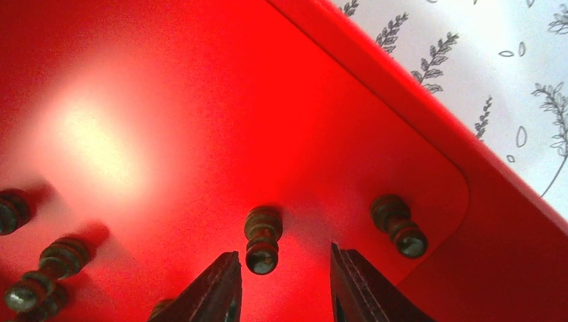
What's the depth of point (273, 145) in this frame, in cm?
11.0
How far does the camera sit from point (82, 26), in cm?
9.5
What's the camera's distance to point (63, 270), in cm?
11.2
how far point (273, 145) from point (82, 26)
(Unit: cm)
7.4
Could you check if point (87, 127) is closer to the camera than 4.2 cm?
No
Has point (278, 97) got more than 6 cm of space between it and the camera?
Yes
